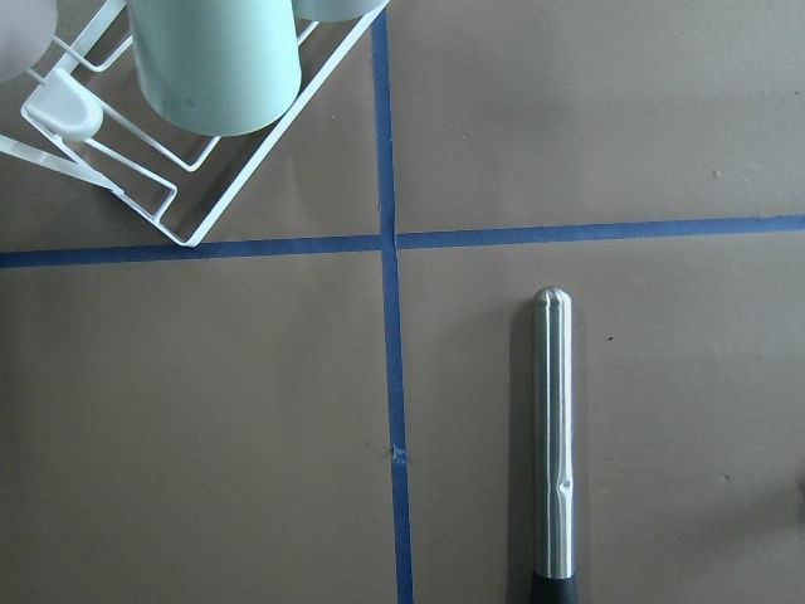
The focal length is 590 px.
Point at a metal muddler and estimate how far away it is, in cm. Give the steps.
Position in the image: (551, 584)
Opposite edges: (536, 445), (571, 445)
Size in pixels = 571 - 536 = 35 px
Real size ≈ 2.1 cm
Depth = focal length * real size / size in pixels = 590 * 2.1 / 35 = 35.4 cm
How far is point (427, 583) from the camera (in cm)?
36.7
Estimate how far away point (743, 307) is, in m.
0.36
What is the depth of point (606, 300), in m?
0.36
